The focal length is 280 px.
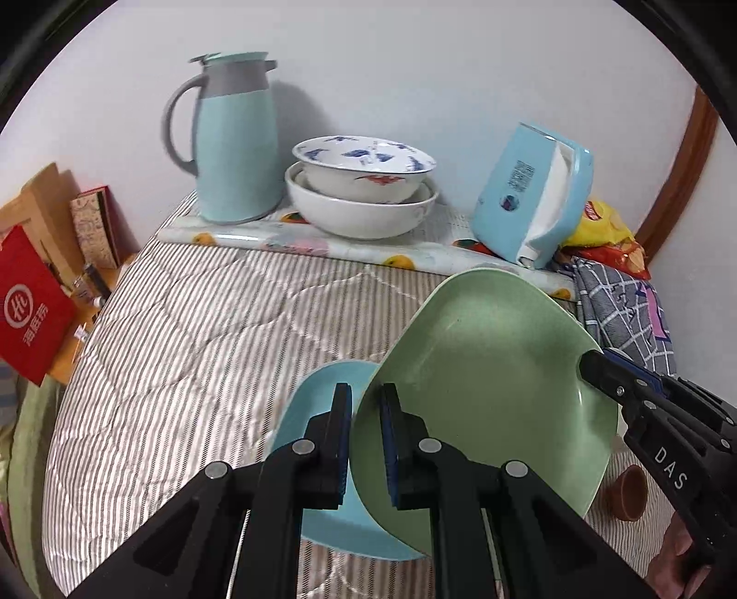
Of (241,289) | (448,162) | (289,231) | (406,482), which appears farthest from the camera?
(448,162)

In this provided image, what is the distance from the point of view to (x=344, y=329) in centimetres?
27.5

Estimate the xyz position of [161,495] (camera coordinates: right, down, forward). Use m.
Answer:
(-0.166, 0.144, 0.153)

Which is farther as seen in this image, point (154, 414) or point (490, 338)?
point (154, 414)

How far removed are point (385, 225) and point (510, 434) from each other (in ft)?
0.786

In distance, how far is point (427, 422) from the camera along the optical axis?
0.441ft

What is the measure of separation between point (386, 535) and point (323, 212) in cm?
30.1

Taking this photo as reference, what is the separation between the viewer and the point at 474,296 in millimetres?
151

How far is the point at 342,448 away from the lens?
3.28 inches

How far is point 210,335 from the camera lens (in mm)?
249

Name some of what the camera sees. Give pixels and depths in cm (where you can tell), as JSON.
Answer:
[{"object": "small brown cup", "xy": [629, 493]}, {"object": "striped quilt", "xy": [184, 360], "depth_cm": 23.0}, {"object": "green plate", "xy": [488, 392], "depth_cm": 14.4}, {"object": "blue plate", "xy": [323, 390], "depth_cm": 21.8}]

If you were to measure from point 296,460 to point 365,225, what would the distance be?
0.264 meters

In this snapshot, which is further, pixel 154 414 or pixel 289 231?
pixel 289 231

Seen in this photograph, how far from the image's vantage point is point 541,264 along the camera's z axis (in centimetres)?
35.6

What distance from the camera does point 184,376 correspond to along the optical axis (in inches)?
8.70

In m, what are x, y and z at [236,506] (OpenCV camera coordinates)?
(-0.037, 0.053, 0.062)

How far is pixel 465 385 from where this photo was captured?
144 millimetres

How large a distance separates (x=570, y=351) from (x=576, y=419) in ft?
0.144
